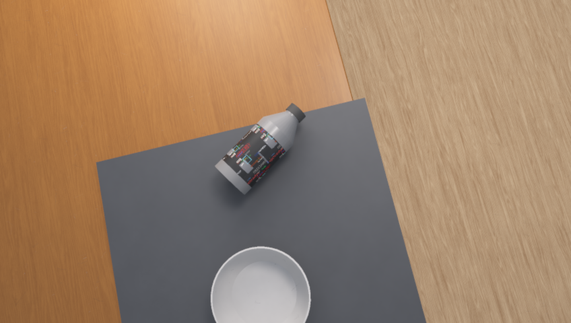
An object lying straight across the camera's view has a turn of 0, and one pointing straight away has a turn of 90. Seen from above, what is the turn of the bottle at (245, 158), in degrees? 46 degrees
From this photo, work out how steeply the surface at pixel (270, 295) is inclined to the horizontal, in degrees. 0 degrees
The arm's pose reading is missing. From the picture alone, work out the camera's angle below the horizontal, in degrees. 79 degrees
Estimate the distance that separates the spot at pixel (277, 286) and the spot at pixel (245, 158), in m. 0.199 metres
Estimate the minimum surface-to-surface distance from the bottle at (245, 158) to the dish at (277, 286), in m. 0.080 metres
